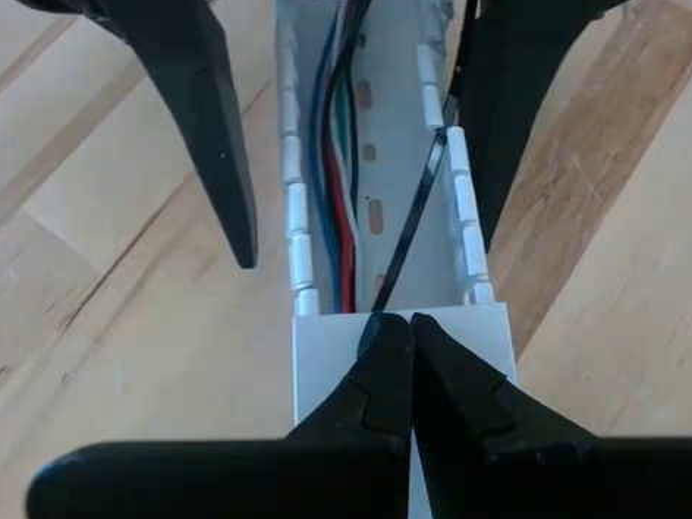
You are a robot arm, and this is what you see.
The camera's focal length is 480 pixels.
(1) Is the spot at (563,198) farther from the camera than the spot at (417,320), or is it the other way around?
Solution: spot at (563,198)
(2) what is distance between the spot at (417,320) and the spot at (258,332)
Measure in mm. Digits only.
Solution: 60
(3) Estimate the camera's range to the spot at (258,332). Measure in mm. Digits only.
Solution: 145
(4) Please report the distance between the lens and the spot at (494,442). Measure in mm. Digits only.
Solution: 57
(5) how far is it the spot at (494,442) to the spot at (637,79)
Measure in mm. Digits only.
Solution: 151
